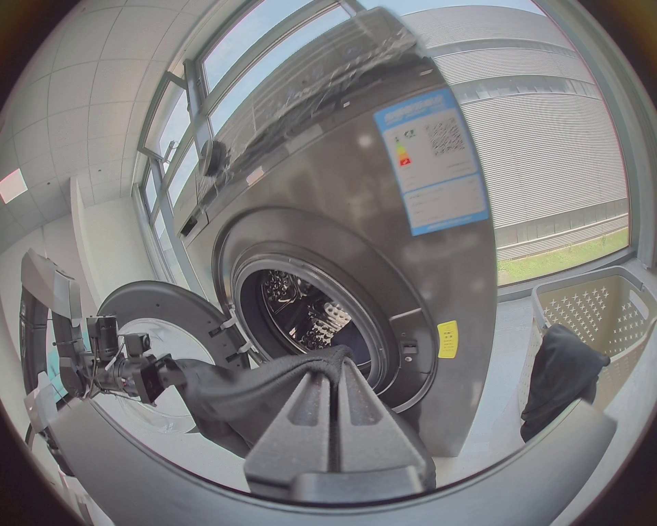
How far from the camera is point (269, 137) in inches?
6.38

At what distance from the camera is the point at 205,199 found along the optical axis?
254 millimetres

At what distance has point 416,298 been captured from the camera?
0.540 ft

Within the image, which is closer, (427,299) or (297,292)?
(427,299)

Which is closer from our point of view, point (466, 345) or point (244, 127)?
point (466, 345)

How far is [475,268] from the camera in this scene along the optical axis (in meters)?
0.127

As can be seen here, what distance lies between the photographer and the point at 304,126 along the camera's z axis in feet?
0.476

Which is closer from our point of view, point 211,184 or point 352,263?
point 352,263

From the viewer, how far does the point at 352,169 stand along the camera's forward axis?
0.479 feet

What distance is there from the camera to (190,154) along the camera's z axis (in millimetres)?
1435

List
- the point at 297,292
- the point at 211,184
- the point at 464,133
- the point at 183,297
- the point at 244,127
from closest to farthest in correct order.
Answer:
the point at 464,133 < the point at 244,127 < the point at 211,184 < the point at 183,297 < the point at 297,292

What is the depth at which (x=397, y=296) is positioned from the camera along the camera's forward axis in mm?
177

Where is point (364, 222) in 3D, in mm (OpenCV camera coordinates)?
(32, -37, 160)

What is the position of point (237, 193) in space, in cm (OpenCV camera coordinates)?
(-12.7, -9.4, 22.0)

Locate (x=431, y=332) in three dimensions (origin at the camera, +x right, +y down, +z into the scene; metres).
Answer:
(0.110, 0.075, 0.168)

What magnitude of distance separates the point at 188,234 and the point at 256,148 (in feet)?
1.018

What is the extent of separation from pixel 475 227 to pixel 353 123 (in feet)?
0.439

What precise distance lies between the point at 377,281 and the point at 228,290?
329 millimetres

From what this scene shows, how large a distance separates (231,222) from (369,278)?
0.732ft

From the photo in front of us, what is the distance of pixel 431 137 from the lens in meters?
0.108

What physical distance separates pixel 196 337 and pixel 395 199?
0.467m

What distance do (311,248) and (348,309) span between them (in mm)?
86

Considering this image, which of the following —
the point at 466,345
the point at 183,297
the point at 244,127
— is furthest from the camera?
the point at 183,297
